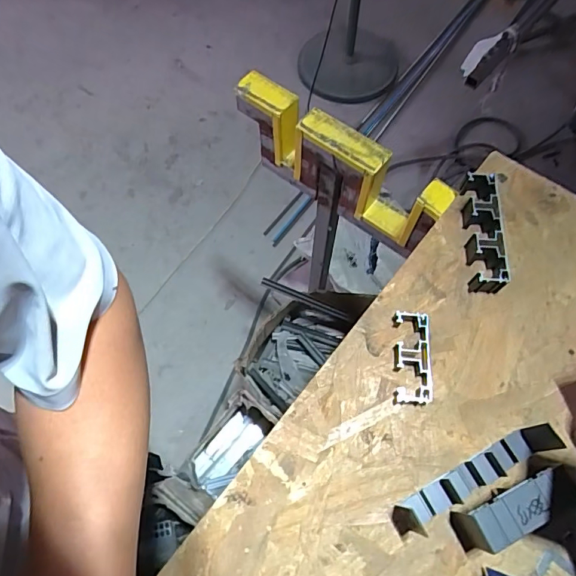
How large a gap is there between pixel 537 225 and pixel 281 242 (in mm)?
1063

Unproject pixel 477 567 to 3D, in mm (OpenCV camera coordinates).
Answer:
(163, 241, 389)

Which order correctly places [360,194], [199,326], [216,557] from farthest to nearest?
[199,326] > [360,194] > [216,557]

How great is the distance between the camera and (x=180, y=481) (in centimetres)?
82.3

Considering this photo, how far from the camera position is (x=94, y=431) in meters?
0.27

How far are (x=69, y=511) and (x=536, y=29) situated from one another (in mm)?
2298

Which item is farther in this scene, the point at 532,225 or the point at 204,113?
the point at 204,113

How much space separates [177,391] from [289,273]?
497 millimetres

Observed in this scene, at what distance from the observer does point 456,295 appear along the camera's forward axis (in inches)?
19.29

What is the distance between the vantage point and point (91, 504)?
0.838ft

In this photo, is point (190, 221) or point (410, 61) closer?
point (190, 221)

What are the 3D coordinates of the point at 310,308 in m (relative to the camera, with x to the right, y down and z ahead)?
(0.053, 0.049, 1.081)

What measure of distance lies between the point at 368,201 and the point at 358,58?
56.43 inches

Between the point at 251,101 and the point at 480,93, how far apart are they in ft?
2.94

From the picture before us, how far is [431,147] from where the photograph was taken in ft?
5.40

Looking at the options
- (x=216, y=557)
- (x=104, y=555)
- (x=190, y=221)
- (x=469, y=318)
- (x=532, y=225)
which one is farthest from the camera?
(x=190, y=221)

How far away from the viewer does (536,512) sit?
14.28 inches

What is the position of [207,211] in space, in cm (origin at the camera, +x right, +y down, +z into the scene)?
(-29.1, -27.8, 163.8)

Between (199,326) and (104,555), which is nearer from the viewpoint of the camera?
(104,555)

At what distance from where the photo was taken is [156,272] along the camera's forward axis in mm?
1527

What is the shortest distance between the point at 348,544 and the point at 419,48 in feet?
6.34

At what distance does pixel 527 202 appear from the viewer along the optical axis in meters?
0.54

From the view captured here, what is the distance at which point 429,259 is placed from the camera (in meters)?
0.50
